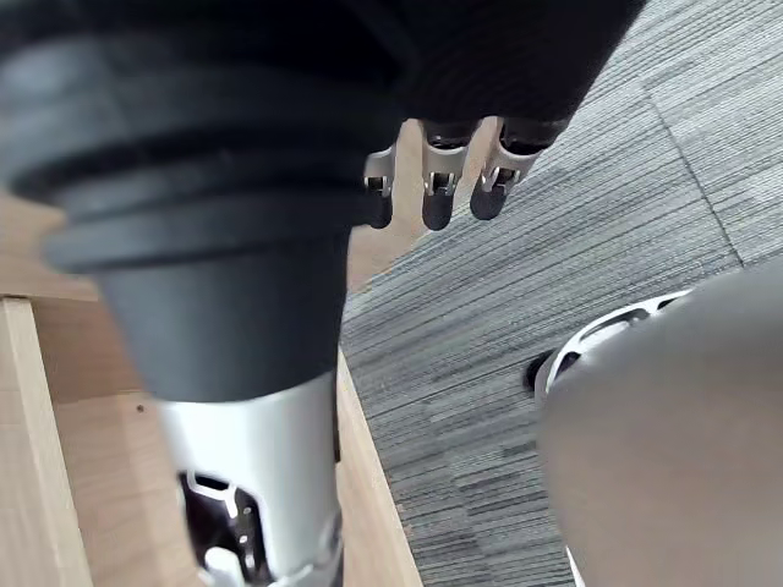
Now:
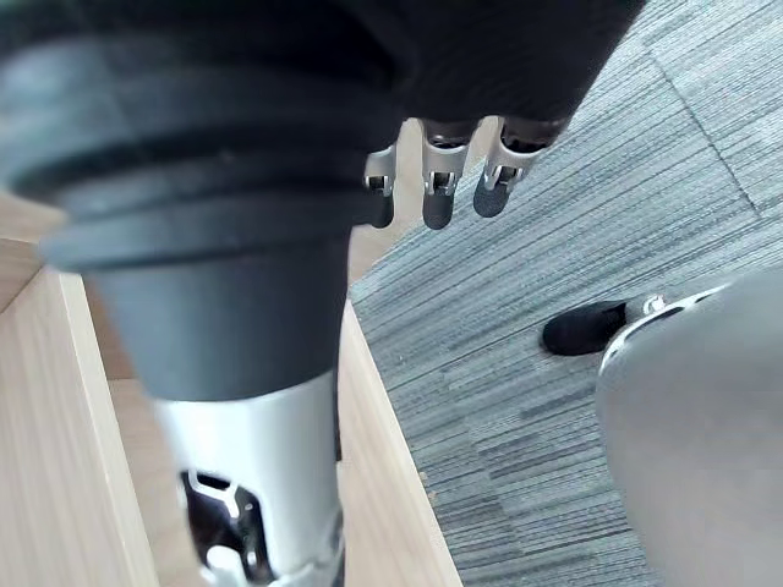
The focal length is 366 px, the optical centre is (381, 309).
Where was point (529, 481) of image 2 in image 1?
[506, 520]
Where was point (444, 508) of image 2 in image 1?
[420, 542]
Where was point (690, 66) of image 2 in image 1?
[689, 115]
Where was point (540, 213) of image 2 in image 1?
[530, 250]
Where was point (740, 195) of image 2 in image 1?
[730, 250]
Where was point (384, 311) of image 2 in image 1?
[368, 335]
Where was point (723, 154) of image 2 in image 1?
[715, 208]
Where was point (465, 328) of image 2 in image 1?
[450, 360]
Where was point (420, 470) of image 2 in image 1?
[397, 502]
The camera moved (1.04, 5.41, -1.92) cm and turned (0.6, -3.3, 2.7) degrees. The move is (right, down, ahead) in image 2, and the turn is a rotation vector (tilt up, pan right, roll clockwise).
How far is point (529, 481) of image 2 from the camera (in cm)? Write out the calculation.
Same point in image 1: (506, 520)
Lens distortion: small
With the camera's turn undone = (506, 520) rotated by (-0.6, 3.3, -2.7) degrees = (541, 523)
Shift in y = 523 − 481 = 42 px
Pixels from centre = 523 − 309 = 214 px
Depth = (focal length × move down − pixels from centre × move ahead) ÷ shift = (366 × 5.41 − 214 × (-1.92)) ÷ 42 = (1980.06 − (-410.88)) ÷ 42 = 2390.94 ÷ 42 = 56.9 cm
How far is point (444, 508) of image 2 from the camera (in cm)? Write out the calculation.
Same point in image 1: (420, 542)
Lens distortion: small
With the camera's turn undone = (420, 542) rotated by (-0.6, 3.3, -2.7) degrees = (453, 547)
Shift in y = 547 − 508 = 39 px
Pixels from centre = 547 − 309 = 238 px
Depth = (focal length × move down − pixels from centre × move ahead) ÷ shift = (366 × 5.41 − 238 × (-1.92)) ÷ 39 = (1980.06 − (-456.96)) ÷ 39 = 2437.02 ÷ 39 = 62.5 cm
